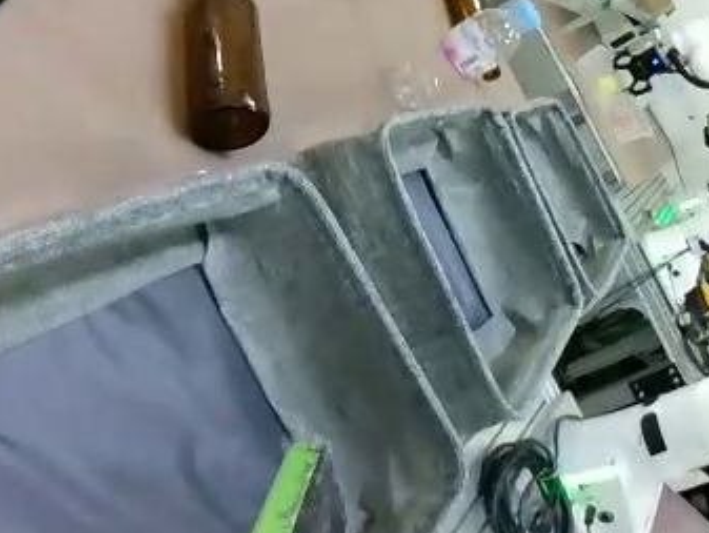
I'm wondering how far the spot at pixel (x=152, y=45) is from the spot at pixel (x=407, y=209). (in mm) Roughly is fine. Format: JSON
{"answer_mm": 216}
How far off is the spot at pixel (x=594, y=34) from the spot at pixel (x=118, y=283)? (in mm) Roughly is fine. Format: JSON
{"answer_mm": 2018}
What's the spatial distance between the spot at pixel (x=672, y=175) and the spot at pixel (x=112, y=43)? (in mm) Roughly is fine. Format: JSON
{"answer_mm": 2269}
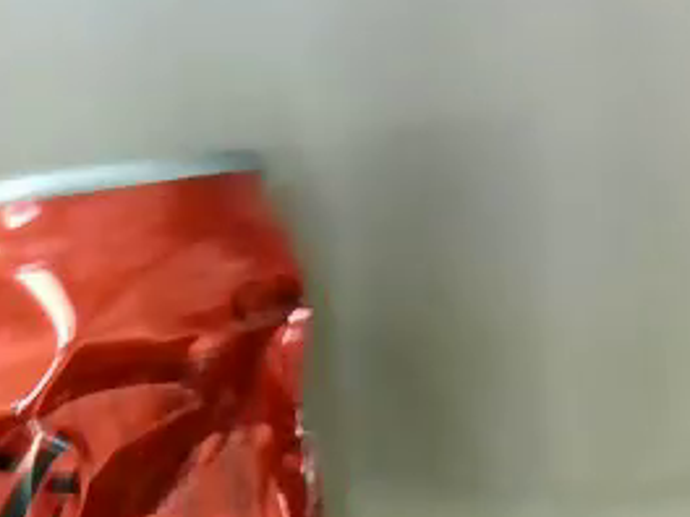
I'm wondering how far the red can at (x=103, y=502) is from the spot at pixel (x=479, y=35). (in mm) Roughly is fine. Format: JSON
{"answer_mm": 87}
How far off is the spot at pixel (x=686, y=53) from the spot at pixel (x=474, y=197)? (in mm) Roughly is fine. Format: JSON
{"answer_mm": 42}
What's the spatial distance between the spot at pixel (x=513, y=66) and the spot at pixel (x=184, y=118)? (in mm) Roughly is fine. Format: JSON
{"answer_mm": 50}
